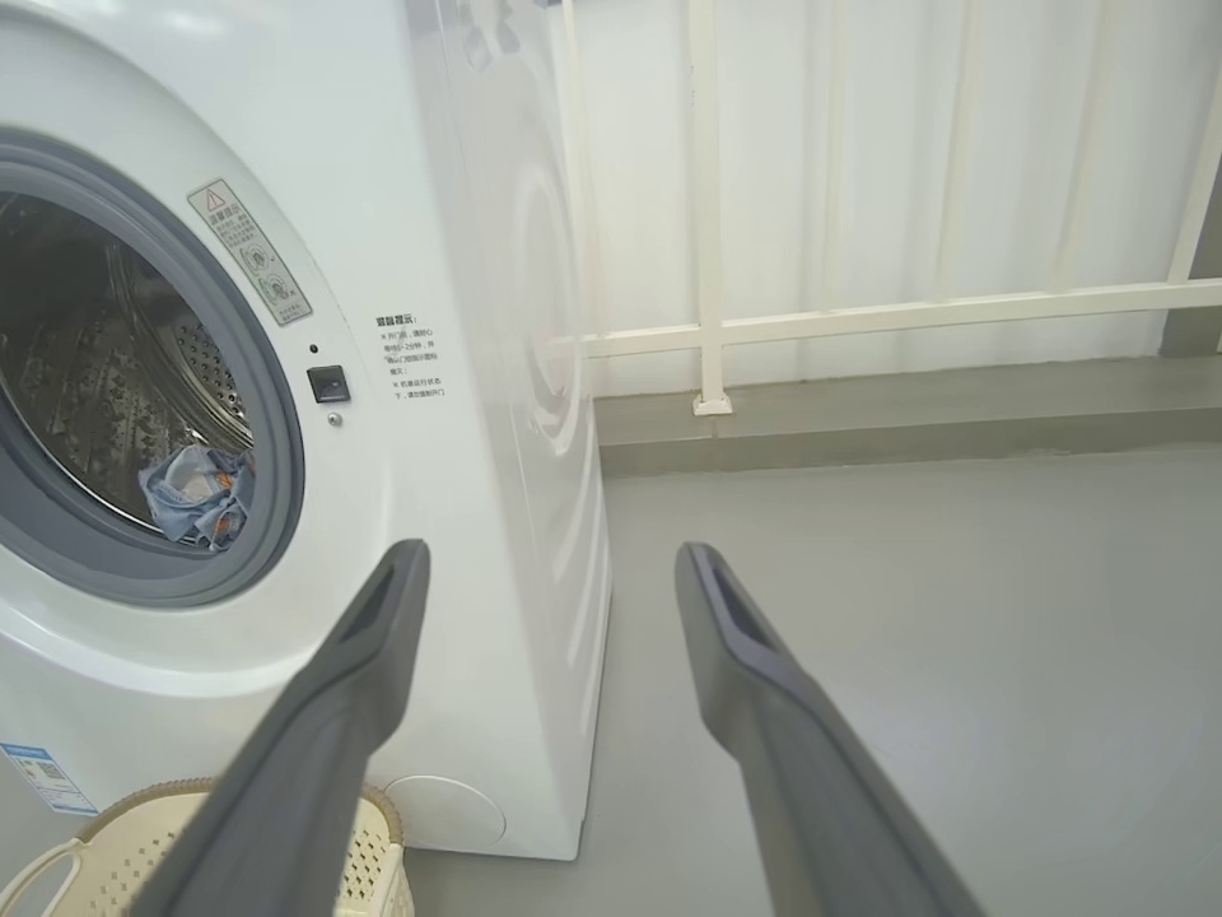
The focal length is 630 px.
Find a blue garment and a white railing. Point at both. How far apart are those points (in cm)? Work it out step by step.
Blue garment: pixel (197, 485), depth ≈ 56.4 cm
White railing: pixel (1058, 301), depth ≈ 109.8 cm
Gap in the image plane ≈ 130.3 cm
Depth gap = 109.8 - 56.4 = 53.4 cm
Distance = √(gap in the image plane² + depth gap²) = √(130.3² + 53.4²) = 140.8 cm
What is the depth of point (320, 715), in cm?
7.4
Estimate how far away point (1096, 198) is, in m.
1.04
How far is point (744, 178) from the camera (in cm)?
114.7
